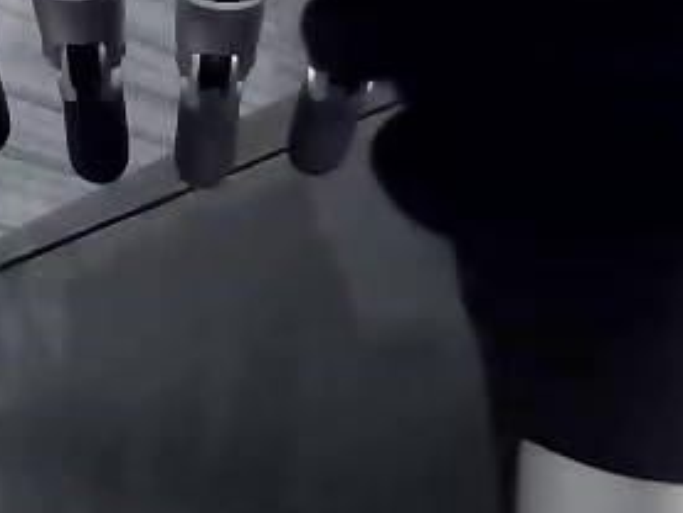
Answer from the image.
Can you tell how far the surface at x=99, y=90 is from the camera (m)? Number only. 0.144
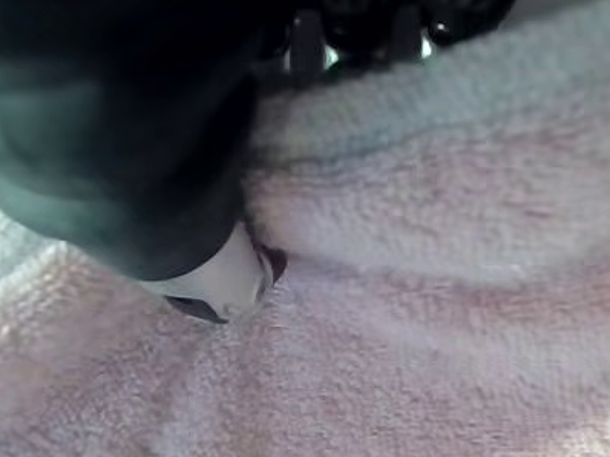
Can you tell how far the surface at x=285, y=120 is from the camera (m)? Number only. 0.088
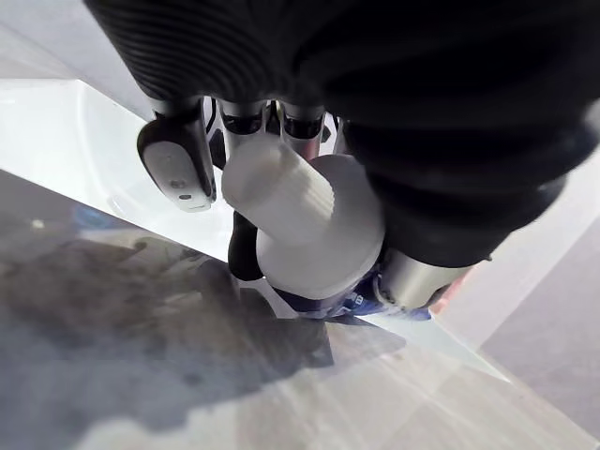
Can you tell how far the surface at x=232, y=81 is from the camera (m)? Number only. 0.070
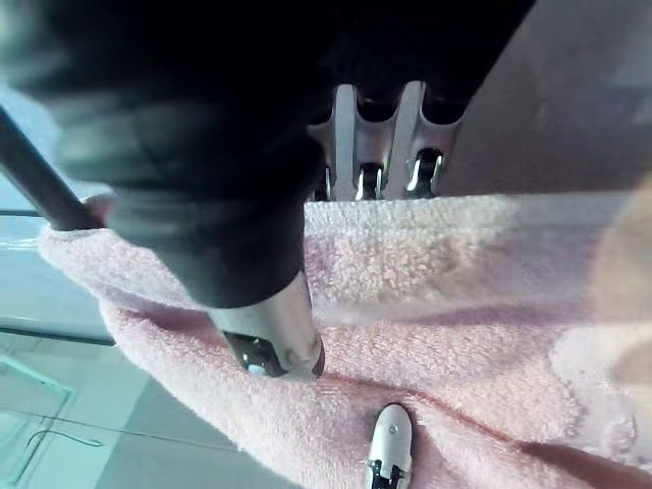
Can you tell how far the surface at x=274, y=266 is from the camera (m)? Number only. 0.064
